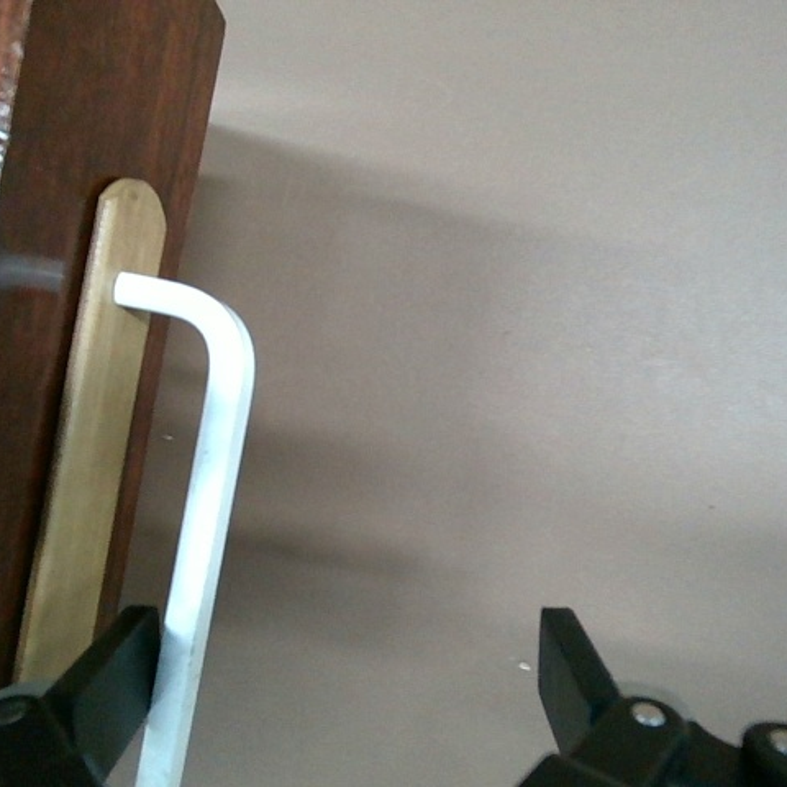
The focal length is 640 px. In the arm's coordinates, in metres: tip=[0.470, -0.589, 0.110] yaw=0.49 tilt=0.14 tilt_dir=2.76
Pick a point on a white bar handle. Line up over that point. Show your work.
White bar handle: pixel (232, 361)
Where the gripper would land: (393, 544)
Gap right in the picture ≈ -0.020 m
Gap up in the picture ≈ 0.071 m
Picture right, in the arm's axes = (cos(yaw), sin(yaw)) = (cos(0.49), sin(0.49)) = (0.882, 0.471)
Picture up, in the arm's axes = (-sin(yaw), cos(yaw)) = (-0.471, 0.882)
Move = gap right × picture right + gap up × picture up = -0.020 × (0.882, 0.471) + 0.071 × (-0.471, 0.882) = (-0.051, 0.053) m
Target = tip + move = (0.470, -0.589) + (-0.051, 0.053) = (0.419, -0.536) m
Distance to move = √((-0.051)² + 0.053²) = 0.074 m
Lined up before moving (within 0.02 m)? 0.074 ≥ 0.02, so no
